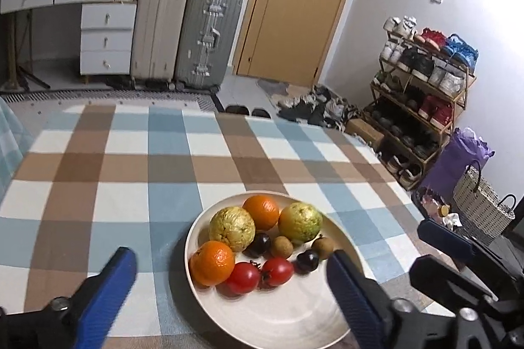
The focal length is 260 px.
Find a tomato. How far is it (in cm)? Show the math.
Location: (276, 271)
Edges: (267, 283), (286, 259)
Span in the image = sqrt((286 - 267)^2 + (283 - 259)^2) = 31 px
Physical span ≈ 3.3 cm
Distance from the camera = focal length * physical span / span in the image = 260 * 3.3 / 31 = 27.7 cm
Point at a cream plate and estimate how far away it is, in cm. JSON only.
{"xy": [297, 317], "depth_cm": 25.3}
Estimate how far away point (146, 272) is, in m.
0.260
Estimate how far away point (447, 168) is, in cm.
121.8
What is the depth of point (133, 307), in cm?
22.5
